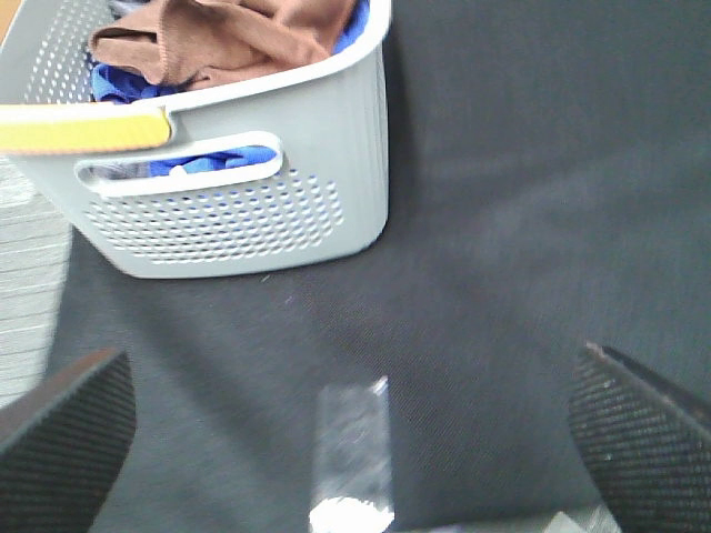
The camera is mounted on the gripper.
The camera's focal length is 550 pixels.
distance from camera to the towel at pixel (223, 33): 43.5 centimetres
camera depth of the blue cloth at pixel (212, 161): 41.3 centimetres
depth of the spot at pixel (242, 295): 43.0 centimetres
